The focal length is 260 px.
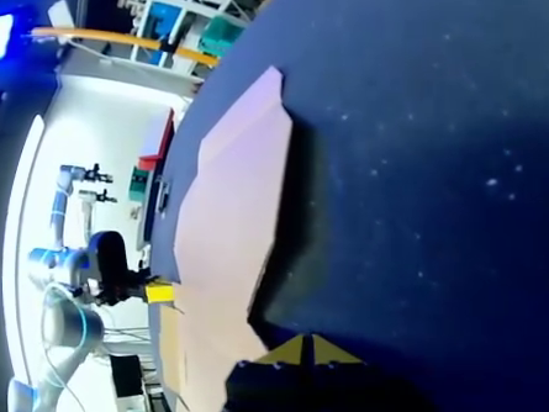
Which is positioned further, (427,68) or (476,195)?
(427,68)

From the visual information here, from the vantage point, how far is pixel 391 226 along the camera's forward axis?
0.267 feet

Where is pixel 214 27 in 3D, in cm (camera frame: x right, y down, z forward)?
(-65.8, -181.5, 211.7)

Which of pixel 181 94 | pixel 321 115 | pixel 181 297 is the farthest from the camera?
pixel 181 94

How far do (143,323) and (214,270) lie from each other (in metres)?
3.010

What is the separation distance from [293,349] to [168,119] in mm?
1454

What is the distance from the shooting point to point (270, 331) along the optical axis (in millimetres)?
129

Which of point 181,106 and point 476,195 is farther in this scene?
point 181,106

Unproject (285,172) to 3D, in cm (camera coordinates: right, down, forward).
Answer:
(0.6, -1.9, 14.7)

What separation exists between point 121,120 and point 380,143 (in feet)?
11.749

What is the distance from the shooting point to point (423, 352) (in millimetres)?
59

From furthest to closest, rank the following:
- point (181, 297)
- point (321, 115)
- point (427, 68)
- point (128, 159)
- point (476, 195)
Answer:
point (128, 159), point (181, 297), point (321, 115), point (427, 68), point (476, 195)

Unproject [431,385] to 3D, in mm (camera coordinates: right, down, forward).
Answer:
(46, 53, 53)

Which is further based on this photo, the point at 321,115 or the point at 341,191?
the point at 321,115

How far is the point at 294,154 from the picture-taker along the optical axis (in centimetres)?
14.2

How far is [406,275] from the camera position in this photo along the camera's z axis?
7.2 centimetres

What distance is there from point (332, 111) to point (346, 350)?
109 millimetres

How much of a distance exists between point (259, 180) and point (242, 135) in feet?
0.224

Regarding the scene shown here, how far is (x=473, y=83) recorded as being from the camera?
6.1 centimetres

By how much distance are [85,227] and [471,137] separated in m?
2.482

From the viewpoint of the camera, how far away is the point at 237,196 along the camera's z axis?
0.604ft

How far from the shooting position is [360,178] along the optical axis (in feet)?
0.321

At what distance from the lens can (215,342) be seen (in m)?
0.181
